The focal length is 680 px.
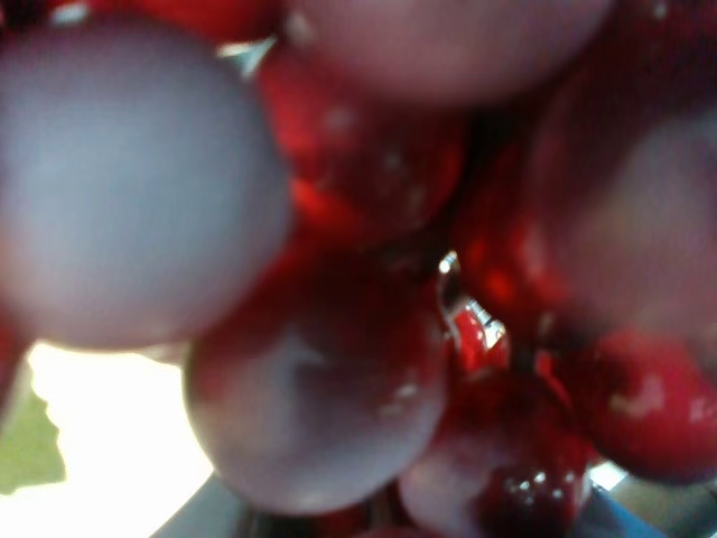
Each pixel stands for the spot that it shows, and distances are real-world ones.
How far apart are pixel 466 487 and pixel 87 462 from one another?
0.315 metres

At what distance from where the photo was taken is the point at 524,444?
3.23 inches

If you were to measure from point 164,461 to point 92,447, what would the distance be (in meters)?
0.040

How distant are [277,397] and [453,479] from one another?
25 mm

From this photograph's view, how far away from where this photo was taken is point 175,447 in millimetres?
388

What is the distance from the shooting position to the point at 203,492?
0.274 feet

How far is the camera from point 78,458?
0.344 metres

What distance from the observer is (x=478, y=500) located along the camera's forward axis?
0.257ft

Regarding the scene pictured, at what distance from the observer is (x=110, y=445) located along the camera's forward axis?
362 millimetres

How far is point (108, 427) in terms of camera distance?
1.211 ft

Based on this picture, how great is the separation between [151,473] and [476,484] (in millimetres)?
324

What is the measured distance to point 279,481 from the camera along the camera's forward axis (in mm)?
69

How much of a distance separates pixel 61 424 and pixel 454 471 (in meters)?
0.322

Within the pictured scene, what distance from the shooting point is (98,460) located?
1.151 ft

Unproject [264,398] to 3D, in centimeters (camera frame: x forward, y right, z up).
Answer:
(6.7, -1.0, -1.3)

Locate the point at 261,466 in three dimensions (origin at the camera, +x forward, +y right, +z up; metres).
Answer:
(0.068, -0.010, -0.020)

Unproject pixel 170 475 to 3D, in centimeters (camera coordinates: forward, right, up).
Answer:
(37.3, -10.3, -11.1)
